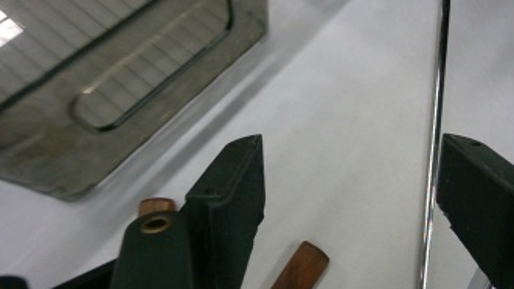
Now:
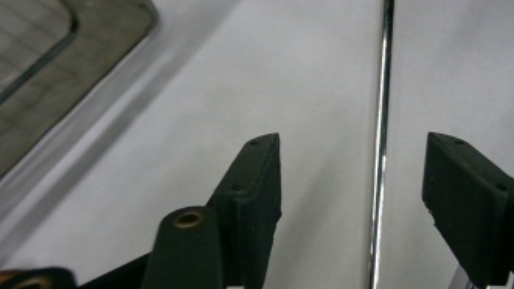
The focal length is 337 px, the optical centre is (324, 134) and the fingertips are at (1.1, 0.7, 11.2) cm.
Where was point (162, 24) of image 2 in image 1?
[269, 33]
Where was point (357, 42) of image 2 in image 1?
[417, 62]
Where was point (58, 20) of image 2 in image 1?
[221, 21]
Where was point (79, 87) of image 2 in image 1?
[212, 73]
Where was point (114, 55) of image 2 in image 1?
[236, 52]
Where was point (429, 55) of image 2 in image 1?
[473, 77]
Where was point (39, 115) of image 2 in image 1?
[186, 89]
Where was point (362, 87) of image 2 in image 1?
[421, 96]
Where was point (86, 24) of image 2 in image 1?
[233, 26]
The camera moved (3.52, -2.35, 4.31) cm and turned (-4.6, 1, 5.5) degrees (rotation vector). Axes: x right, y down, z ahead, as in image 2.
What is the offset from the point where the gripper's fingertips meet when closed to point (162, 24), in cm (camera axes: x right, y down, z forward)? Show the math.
Match in image 1: (269, 33)
Lens distortion: small
With the camera's turn undone = (269, 33) rotated by (4.6, -1, -5.5) degrees = (250, 9)
Shift in x = 250 - 162 = 88 px
Pixels from centre = 250 - 324 = -74 px
Depth = (focal length × move right - pixels from centre × move ahead) / shift = (337 × 3.52 - (-74) × 4.31) / 88 = (1186.24 - (-318.94)) / 88 = 1505.18 / 88 = 17.1 cm
Right of the camera = (x - centre x) × depth / focal length = (162 - 324) × 17.1 / 337 = -8.2 cm
Down from the camera = (y - centre y) × depth / focal length = (24 - 134) × 17.1 / 337 = -5.6 cm
From the fingertips = (right, down, depth) - fingertips = (-8.2, -5.6, 17.1) - (1.1, 0.7, 11.2) = (-9.3, -6.3, 5.9) cm
Is that point where the fingertips would close? no
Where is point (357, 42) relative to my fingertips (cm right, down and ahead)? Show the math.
Match in image 1: (417, 62)
Lens distortion: small
With the camera's turn undone = (417, 62) rotated by (4.6, -1, -5.5) degrees = (404, 25)
Shift in x = 404 - 357 = 47 px
Pixels from centre = 404 - 324 = 80 px
Depth = (focal length × move right - pixels from centre × move ahead) / shift = (337 × 3.52 - 80 × 4.31) / 47 = (1186.24 - 344.8) / 47 = 841.44 / 47 = 17.9 cm
Right of the camera = (x - centre x) × depth / focal length = (357 - 324) × 17.9 / 337 = 1.8 cm
Down from the camera = (y - centre y) × depth / focal length = (42 - 134) × 17.9 / 337 = -4.9 cm
From the fingertips = (right, down, depth) - fingertips = (1.8, -4.9, 17.9) - (1.1, 0.7, 11.2) = (0.7, -5.6, 6.7) cm
Is that point where the fingertips would close? no
